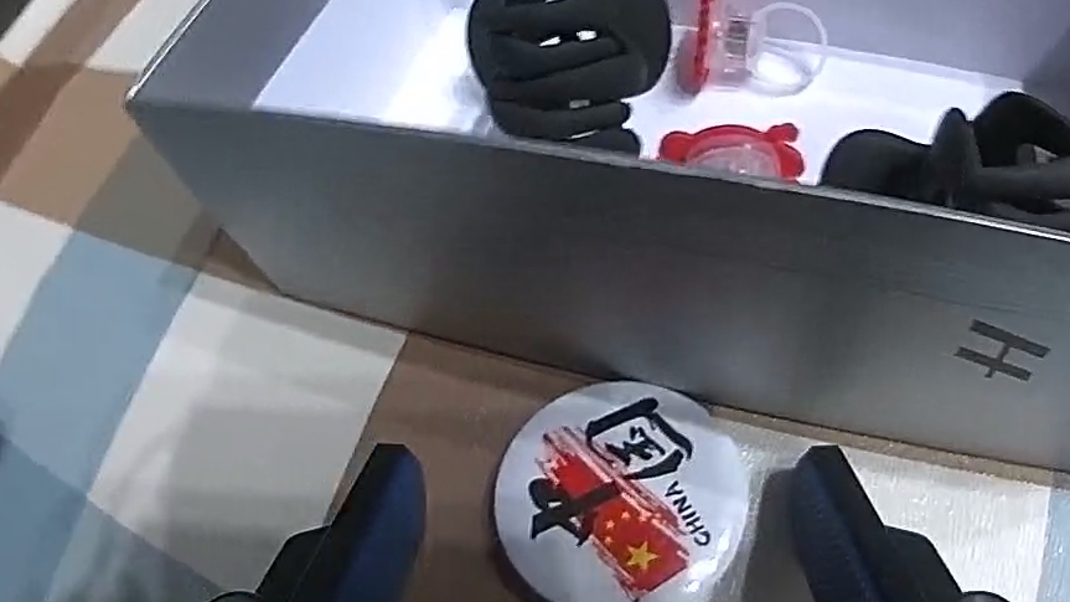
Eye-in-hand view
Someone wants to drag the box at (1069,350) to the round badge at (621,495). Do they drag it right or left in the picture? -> left
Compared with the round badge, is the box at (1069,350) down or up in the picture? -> up
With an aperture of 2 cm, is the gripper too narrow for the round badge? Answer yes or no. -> yes
